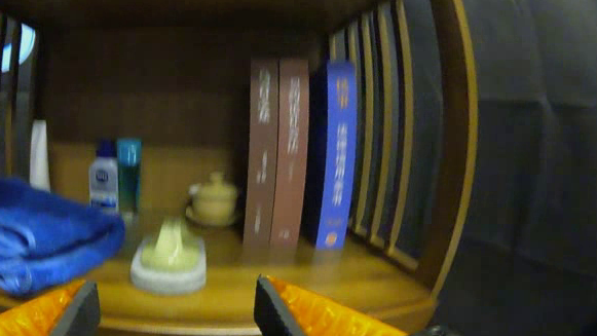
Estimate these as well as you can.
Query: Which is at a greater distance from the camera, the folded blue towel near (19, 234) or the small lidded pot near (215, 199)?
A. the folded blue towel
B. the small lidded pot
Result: B
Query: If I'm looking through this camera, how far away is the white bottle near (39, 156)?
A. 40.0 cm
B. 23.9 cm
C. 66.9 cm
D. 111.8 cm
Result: A
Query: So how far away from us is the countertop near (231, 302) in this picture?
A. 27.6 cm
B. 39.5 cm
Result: A
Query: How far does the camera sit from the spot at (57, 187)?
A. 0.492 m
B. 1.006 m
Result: A
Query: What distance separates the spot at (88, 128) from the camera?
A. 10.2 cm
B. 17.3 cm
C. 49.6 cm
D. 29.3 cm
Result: C
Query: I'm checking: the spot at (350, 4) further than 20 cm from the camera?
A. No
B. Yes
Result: B
